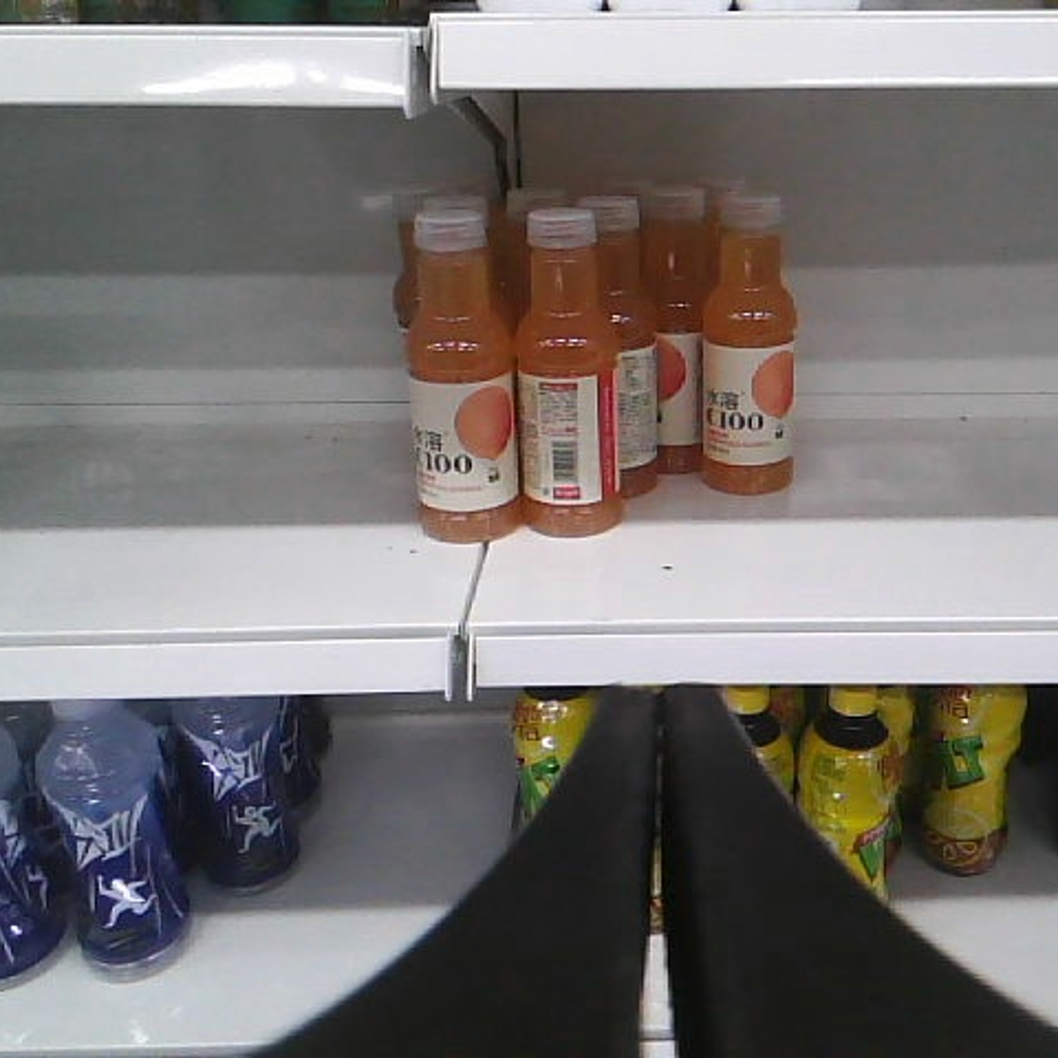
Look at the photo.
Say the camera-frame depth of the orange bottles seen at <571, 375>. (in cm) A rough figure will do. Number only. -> 64
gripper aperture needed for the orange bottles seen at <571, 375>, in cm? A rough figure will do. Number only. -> 6
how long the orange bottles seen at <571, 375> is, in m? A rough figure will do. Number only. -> 0.20
